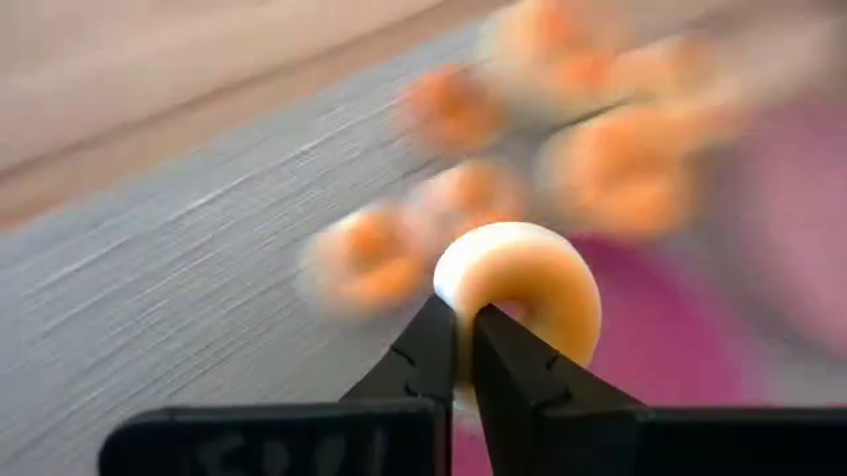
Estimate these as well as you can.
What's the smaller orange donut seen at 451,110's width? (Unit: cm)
5.2 cm
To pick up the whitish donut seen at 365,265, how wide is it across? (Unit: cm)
5.5 cm
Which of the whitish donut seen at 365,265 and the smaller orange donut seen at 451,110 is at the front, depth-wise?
The whitish donut
